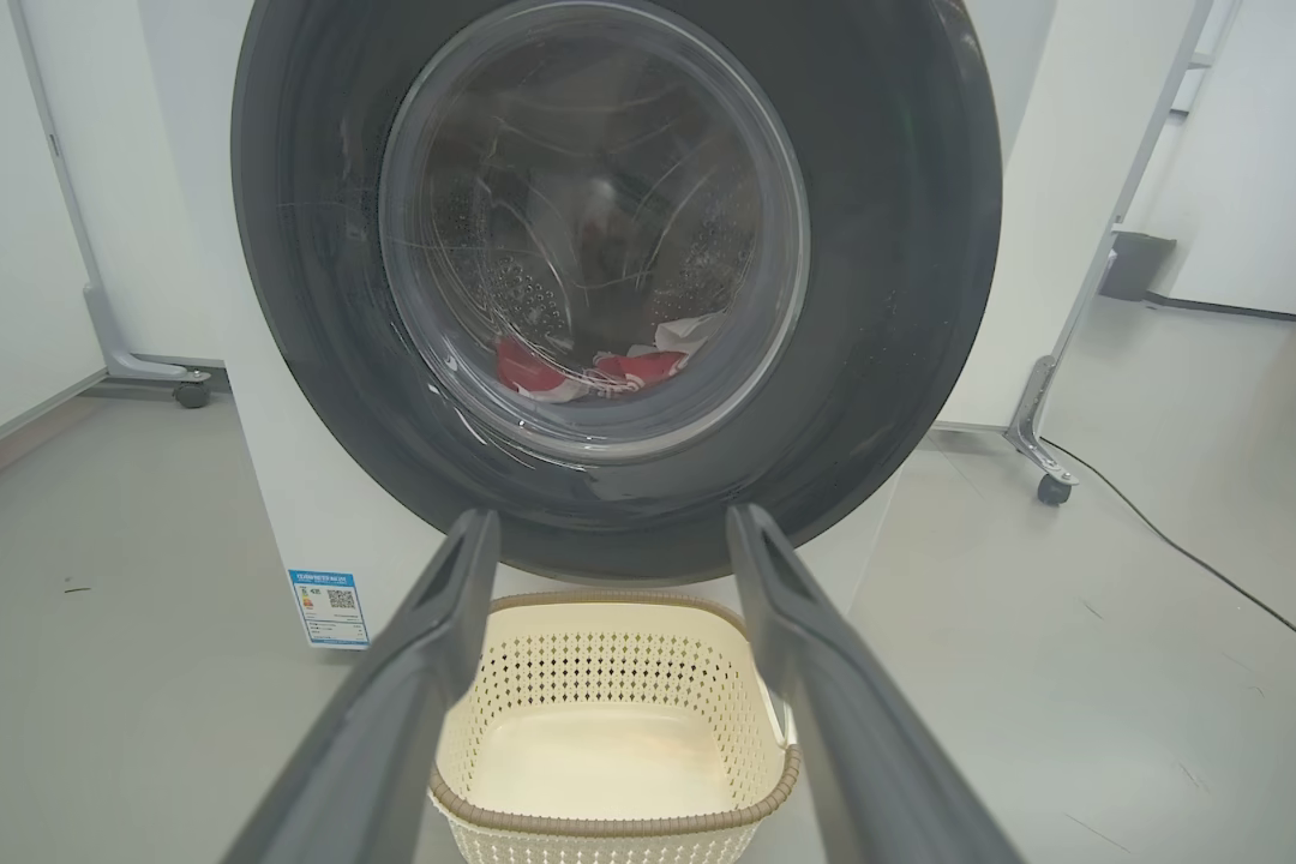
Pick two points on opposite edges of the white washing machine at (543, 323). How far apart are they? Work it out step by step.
Physical span ≈ 50.1 cm
Edge pixels: (216, 323), (977, 323)
Span in the image = 977 - 216 = 761 px
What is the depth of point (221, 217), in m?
0.392
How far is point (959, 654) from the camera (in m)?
0.736
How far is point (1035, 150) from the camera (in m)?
0.862
